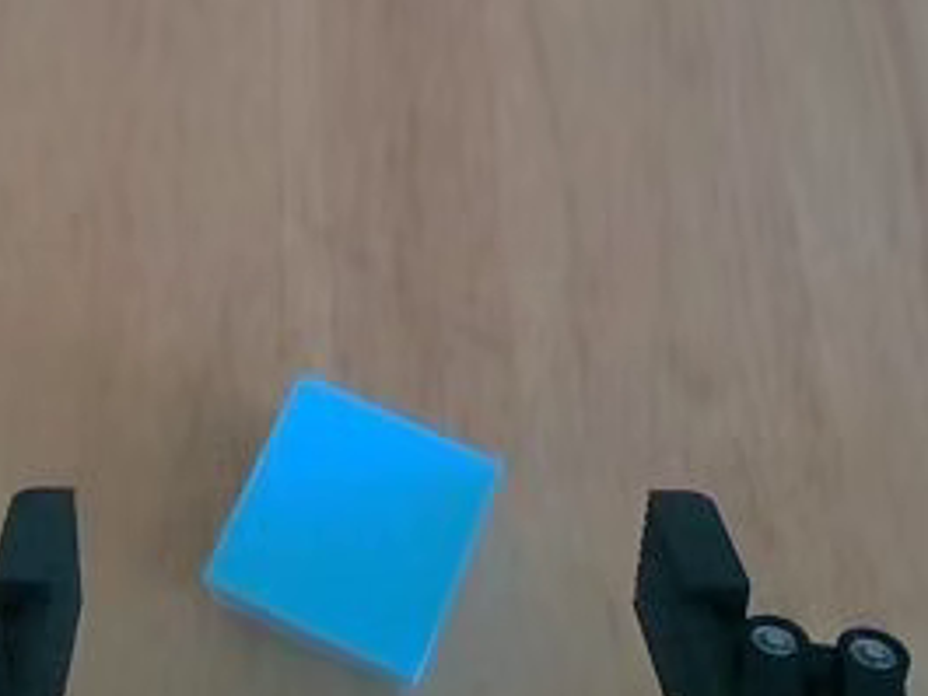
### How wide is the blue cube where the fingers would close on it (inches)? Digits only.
1.2

